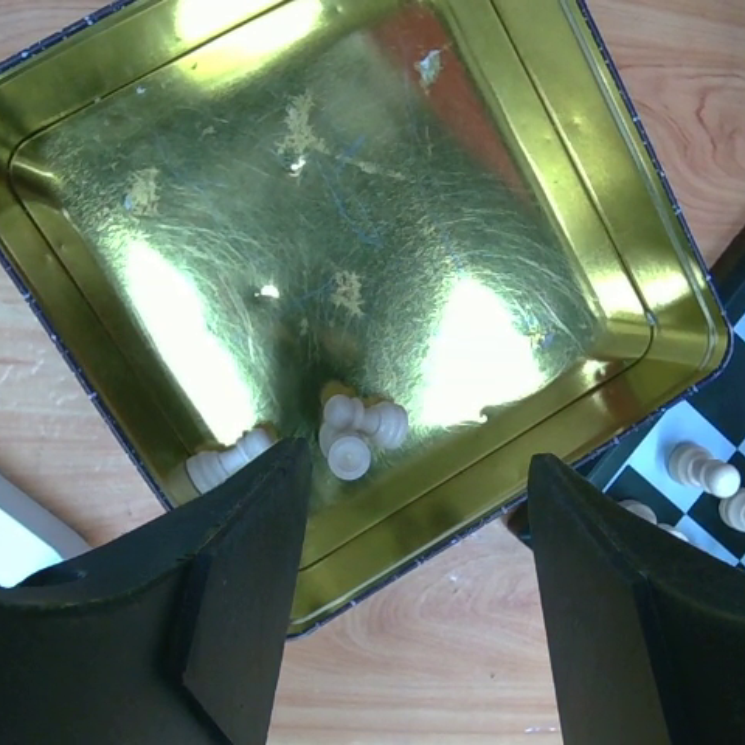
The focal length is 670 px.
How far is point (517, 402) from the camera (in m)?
0.247
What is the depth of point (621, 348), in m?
0.250
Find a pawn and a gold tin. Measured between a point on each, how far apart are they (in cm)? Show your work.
Pawn: pixel (697, 469), depth ≈ 23.3 cm
Gold tin: pixel (309, 197), depth ≈ 22.6 cm
Offset in the image plane ≈ 16.3 cm
Depth offset = 23.3 − 22.6 = 0.7 cm
Straight-line distance = √(offset in the image plane² + depth offset²) = √(16.3² + 0.7²) = 16.3 cm
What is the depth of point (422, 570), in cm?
25.3
